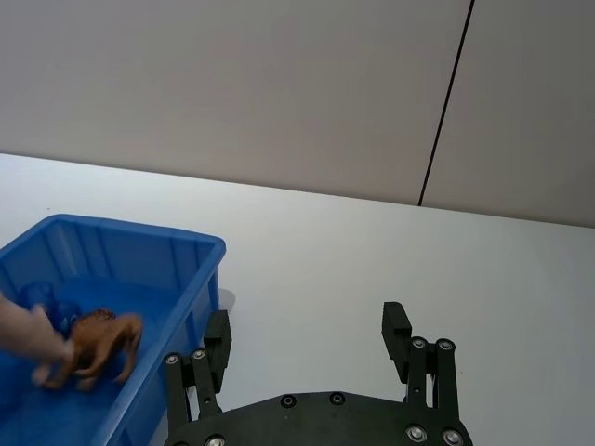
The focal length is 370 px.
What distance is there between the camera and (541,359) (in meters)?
0.34

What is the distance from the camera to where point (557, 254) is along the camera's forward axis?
1.554ft

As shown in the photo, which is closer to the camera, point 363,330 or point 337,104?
point 363,330

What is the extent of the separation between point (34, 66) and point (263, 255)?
456mm

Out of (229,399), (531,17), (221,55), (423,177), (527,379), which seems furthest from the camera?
(423,177)

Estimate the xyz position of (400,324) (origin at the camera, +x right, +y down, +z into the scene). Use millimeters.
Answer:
(45, 43, 157)

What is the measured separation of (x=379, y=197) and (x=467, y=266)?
18.0cm

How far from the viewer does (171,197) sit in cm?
53.1

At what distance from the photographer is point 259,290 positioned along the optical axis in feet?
1.28

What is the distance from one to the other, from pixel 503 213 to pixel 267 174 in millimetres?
369

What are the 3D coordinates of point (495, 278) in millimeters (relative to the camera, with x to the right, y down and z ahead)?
(235, 65, 428)

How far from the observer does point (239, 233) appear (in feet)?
1.54

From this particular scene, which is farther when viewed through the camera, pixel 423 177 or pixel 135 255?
pixel 423 177

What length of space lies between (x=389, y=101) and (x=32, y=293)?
0.46 m

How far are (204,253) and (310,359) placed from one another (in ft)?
0.44

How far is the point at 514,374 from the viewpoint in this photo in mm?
322

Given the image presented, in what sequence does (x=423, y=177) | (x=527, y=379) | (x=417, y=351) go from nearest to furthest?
(x=417, y=351) < (x=527, y=379) < (x=423, y=177)

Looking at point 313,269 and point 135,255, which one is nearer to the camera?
point 135,255

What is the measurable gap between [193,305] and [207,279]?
2.3 centimetres

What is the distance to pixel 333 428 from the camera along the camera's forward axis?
9.9 centimetres

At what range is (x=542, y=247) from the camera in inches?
18.98

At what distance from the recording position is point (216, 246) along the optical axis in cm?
32.4

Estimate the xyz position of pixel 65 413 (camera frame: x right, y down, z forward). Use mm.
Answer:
(-170, 140, 267)
